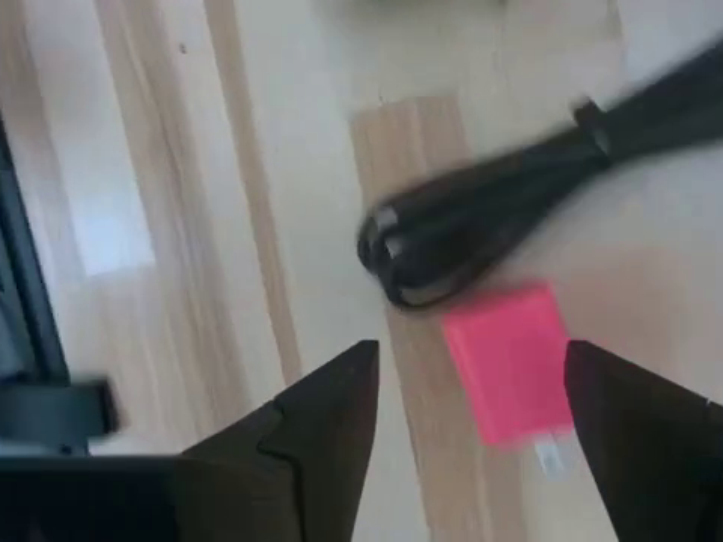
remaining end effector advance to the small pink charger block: 2.0 centimetres
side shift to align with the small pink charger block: 1.0 centimetres right
